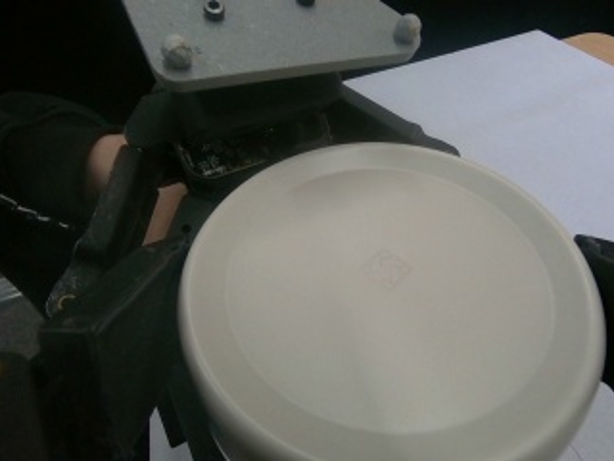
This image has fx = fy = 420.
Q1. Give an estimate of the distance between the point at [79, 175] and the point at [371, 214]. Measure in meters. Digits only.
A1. 0.192

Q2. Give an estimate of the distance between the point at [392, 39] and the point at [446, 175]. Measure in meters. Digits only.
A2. 0.037

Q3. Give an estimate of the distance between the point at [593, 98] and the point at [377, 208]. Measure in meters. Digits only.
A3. 0.421

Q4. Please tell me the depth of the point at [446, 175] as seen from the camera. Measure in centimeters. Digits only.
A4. 9.2

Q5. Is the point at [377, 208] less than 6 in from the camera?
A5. yes

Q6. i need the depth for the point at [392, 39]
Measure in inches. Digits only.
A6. 4.0

